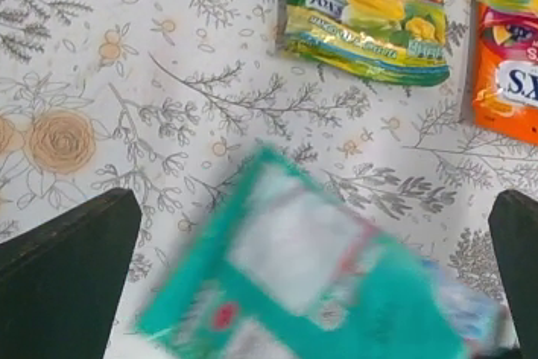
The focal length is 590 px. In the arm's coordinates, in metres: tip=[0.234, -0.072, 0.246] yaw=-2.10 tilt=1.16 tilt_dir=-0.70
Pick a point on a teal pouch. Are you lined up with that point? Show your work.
Teal pouch: at (312, 318)
Spot straight below the gripper: (174, 248)
Gap right in the picture ~ 0.060 m
Gap up in the picture ~ -0.038 m
Picture right, in the arm's axes = (cos(yaw), sin(yaw)) = (cos(-2.10), sin(-2.10)) = (-0.505, -0.863)
Picture up, in the arm's axes = (-sin(yaw), cos(yaw)) = (0.863, -0.505)
Move = gap right * picture right + gap up * picture up = 0.060 * (-0.505, -0.863) + (-0.038) * (0.863, -0.505) = (-0.063, -0.033) m
Target = tip + move = (0.234, -0.072) + (-0.063, -0.033) = (0.171, -0.105) m
Length of the move = sqrt((-0.063)**2 + (-0.033)**2) = 0.071 m
Lined up (within 0.02 m)? 0.071 >= 0.02, so no
